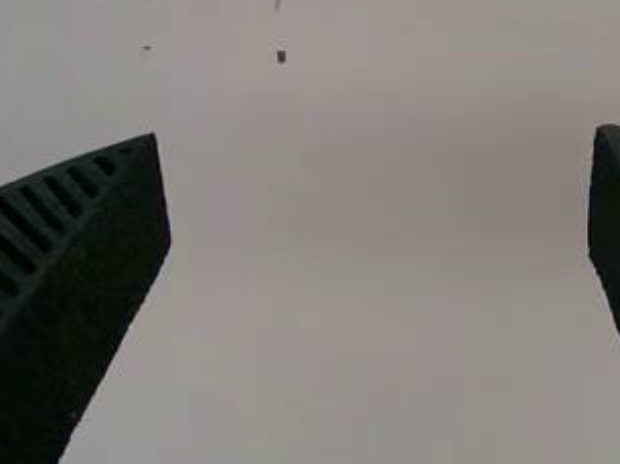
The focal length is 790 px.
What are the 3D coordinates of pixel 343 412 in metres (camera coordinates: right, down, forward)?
(0.013, 0.062, 0.285)

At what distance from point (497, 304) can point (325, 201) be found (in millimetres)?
77

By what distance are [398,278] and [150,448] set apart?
10.2 cm

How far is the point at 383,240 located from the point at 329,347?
45 millimetres

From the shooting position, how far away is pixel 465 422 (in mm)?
281

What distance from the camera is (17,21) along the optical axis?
13.75 inches

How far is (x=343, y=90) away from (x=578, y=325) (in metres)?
0.13

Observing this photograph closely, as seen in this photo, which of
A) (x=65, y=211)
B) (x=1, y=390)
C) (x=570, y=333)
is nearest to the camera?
(x=1, y=390)

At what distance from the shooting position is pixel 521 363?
286 millimetres

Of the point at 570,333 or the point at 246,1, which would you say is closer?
the point at 570,333

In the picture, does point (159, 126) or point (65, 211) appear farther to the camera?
point (159, 126)

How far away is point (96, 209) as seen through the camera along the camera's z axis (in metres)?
0.12

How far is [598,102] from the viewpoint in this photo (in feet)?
1.05

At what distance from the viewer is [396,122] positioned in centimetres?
32.3

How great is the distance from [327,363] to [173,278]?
0.214 feet

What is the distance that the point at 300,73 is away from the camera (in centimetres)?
33.3

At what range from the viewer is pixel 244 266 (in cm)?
30.6

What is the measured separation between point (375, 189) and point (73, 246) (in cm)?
21.1

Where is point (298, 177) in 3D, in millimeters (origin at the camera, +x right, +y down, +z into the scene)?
(-4, -22, 317)

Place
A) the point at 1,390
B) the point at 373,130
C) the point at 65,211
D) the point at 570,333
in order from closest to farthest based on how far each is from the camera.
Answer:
the point at 1,390 → the point at 65,211 → the point at 570,333 → the point at 373,130

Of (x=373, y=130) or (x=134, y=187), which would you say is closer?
(x=134, y=187)

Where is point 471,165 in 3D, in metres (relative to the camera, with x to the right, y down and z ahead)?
(0.065, -0.027, 0.315)

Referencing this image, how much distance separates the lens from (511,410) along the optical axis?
28.1 cm
